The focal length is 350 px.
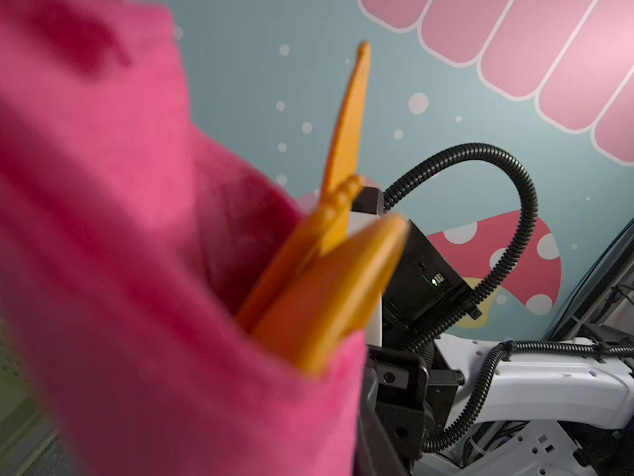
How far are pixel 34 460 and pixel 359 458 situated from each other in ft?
1.704

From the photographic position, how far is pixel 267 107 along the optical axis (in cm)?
57.9

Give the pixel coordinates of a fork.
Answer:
[342, 192]

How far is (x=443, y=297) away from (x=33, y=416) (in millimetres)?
526

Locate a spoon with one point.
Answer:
(340, 291)

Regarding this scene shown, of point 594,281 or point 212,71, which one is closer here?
point 212,71

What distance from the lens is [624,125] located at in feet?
1.811

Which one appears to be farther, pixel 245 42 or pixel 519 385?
pixel 245 42

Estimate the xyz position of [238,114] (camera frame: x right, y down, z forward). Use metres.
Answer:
(-0.136, -0.200, 0.587)

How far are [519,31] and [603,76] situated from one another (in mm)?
146

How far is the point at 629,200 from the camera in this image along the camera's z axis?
1.937 ft

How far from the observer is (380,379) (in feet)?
0.627

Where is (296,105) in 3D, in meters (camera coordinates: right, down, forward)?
(-0.035, -0.209, 0.574)

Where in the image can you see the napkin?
[125, 297]

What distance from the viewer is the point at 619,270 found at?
1.972 ft

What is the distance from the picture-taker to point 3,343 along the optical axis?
442 millimetres

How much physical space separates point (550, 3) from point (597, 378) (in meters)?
0.479

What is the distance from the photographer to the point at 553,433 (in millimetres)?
388

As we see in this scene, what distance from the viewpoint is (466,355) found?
0.321 m

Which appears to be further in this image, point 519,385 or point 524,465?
point 524,465
